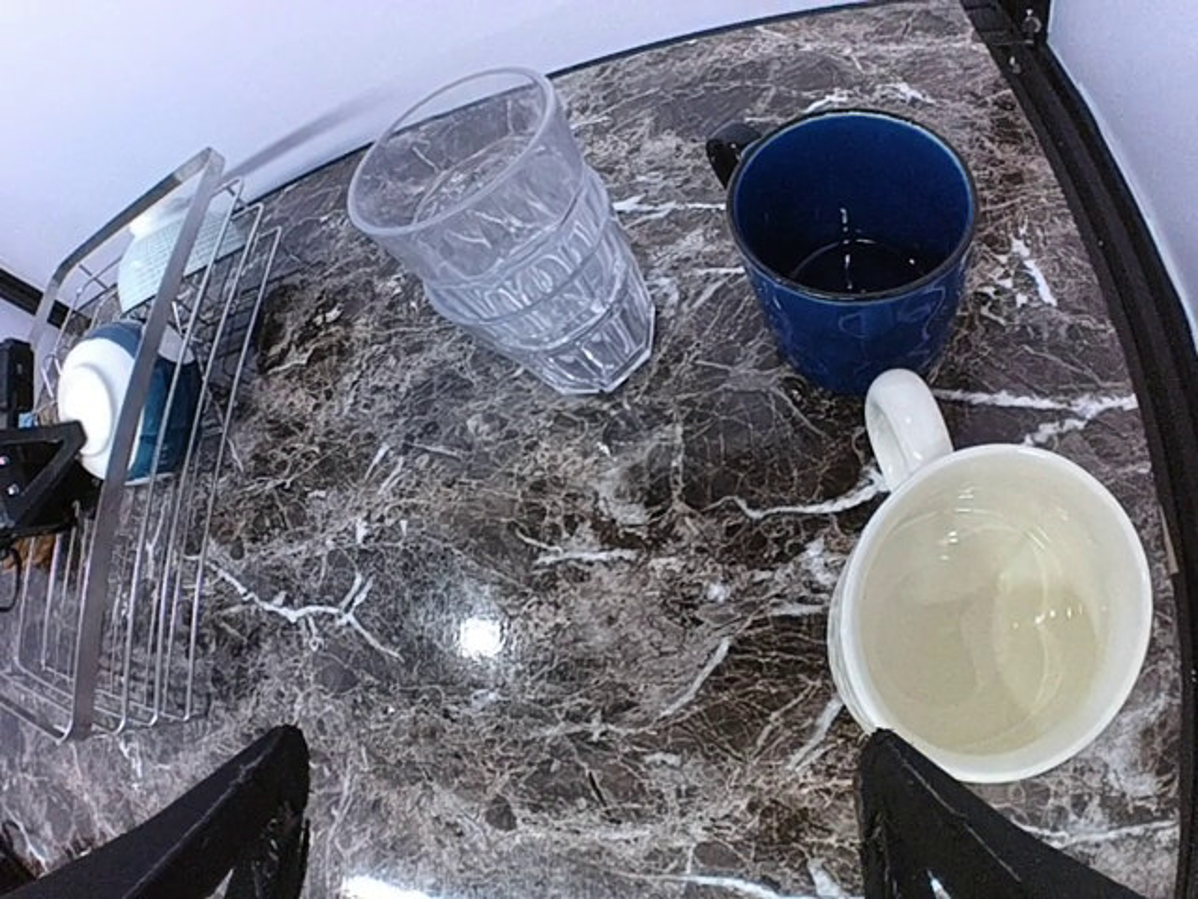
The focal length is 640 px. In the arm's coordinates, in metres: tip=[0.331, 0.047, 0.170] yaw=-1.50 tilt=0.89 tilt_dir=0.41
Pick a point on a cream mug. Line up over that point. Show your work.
Cream mug: at (993, 613)
Where the gripper would land: (742, 722)
Offset right in the picture ≈ 0.101 m
Offset up in the picture ≈ 0.031 m
Picture right, in the arm's axes = (cos(yaw), sin(yaw)) = (cos(-1.50), sin(-1.50)) = (0.071, -0.997)
Picture up, in the arm's axes = (-sin(yaw), cos(yaw)) = (0.997, 0.071)
Move = offset right × picture right + offset up × picture up = 0.101 × (0.071, -0.997) + 0.031 × (0.997, 0.071) = (0.038, -0.098) m
Target = tip + move = (0.331, 0.047) + (0.038, -0.098) = (0.369, -0.051) m
Length of the move = √(0.038² + (-0.098)²) = 0.105 m
Already lined up (within 0.02 m)? 0.105 ≥ 0.02, so no
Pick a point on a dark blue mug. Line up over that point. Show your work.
Dark blue mug: at (850, 201)
Where the gripper would land: (742, 722)
Offset right in the picture ≈ 0.074 m
Offset up in the picture ≈ 0.199 m
Picture right, in the arm's axes = (cos(yaw), sin(yaw)) = (cos(-1.50), sin(-1.50)) = (0.071, -0.997)
Picture up, in the arm's axes = (-sin(yaw), cos(yaw)) = (0.997, 0.071)
Move = offset right × picture right + offset up × picture up = 0.074 × (0.071, -0.997) + 0.199 × (0.997, 0.071) = (0.204, -0.060) m
Target = tip + move = (0.331, 0.047) + (0.204, -0.060) = (0.535, -0.013) m
Length of the move = √(0.204² + (-0.060)²) = 0.213 m
Already lined up (within 0.02 m)? 0.213 ≥ 0.02, so no
